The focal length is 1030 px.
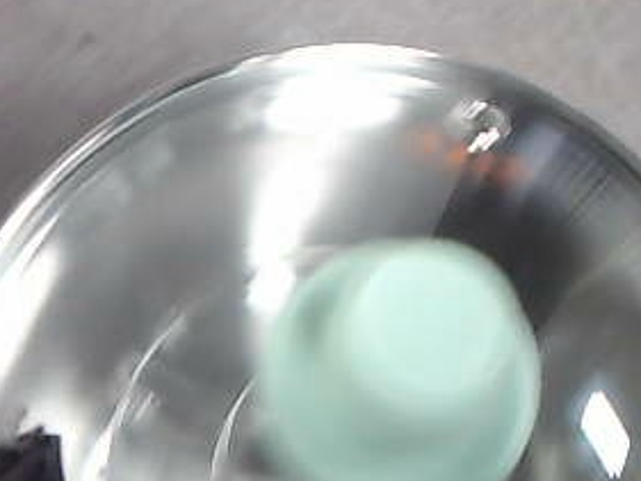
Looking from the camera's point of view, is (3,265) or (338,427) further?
(3,265)

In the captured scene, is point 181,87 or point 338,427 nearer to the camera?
point 338,427

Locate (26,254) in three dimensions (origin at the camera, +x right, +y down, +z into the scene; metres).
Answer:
(-0.057, 0.003, 0.210)

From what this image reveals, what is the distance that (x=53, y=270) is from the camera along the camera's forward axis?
0.213 m

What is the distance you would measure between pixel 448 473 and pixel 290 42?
10.22 inches

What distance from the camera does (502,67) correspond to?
16.07 inches

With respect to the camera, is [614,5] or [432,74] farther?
[614,5]

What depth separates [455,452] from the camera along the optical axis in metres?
0.168

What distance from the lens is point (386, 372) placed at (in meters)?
0.158

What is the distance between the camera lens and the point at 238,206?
23.3 cm

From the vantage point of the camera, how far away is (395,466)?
0.554ft

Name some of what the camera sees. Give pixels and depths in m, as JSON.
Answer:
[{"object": "knob", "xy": [400, 379], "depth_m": 0.157}]

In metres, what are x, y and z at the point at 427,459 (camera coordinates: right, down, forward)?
(0.017, 0.035, 0.168)

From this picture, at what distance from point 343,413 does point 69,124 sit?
0.236 meters

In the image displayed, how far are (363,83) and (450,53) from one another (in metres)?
0.188

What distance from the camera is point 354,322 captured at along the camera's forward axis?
161 millimetres

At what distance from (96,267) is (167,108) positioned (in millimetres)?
36

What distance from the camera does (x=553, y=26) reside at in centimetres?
41.9
